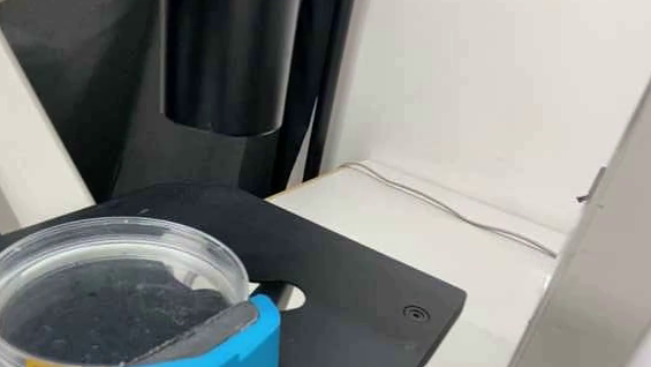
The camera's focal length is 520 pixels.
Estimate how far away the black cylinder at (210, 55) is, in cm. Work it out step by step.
Physical span ≈ 4.4 cm
Edge pixels: (165, 55), (290, 55)
Span in the image = 290 - 165 = 125 px
Distance from the camera = focal length × physical span / span in the image = 520 × 4.4 / 125 = 18.3 cm
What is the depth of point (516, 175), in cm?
81.8
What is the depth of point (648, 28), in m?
0.66
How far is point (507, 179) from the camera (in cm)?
82.8
